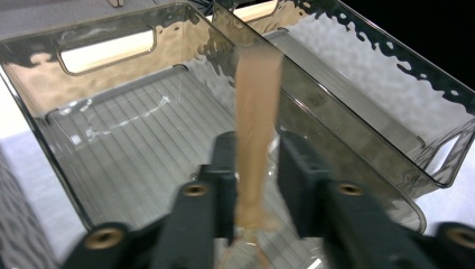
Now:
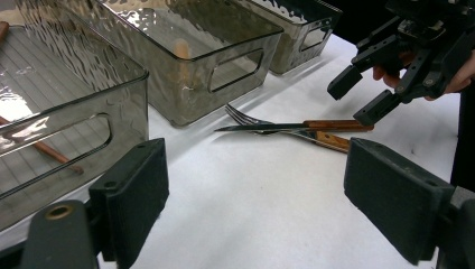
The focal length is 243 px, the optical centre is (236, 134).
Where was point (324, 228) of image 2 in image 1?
out of view
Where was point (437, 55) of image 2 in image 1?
out of view
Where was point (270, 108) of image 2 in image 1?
out of view
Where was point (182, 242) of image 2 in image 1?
out of view
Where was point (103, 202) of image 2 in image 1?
on the gripper
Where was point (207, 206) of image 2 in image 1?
out of view
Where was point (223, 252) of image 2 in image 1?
out of view
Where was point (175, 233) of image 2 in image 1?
out of view
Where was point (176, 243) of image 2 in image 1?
out of view
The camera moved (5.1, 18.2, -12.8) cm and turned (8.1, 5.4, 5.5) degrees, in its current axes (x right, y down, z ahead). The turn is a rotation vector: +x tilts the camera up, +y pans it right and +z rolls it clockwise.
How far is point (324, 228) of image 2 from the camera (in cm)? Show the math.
In image 1: out of view, so can't triangulate
Depth by eye ≈ 19.8 cm
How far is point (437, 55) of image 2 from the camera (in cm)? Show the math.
In image 1: out of view, so can't triangulate
Depth by eye ≈ 21.6 cm
